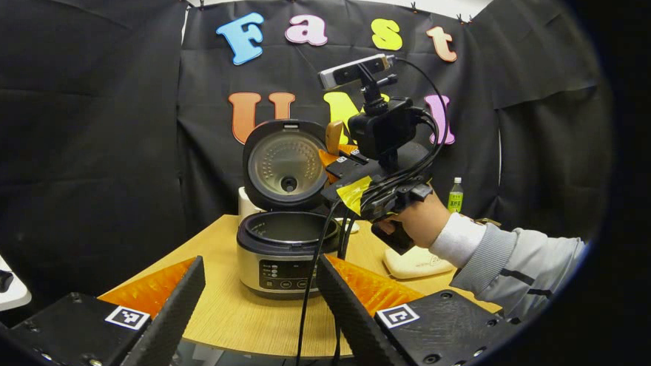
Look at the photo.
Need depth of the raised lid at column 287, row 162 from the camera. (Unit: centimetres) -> 57.9 cm
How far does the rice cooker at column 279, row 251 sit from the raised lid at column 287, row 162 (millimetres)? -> 264 mm
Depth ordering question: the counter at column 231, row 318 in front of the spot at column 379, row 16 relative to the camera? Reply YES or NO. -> YES
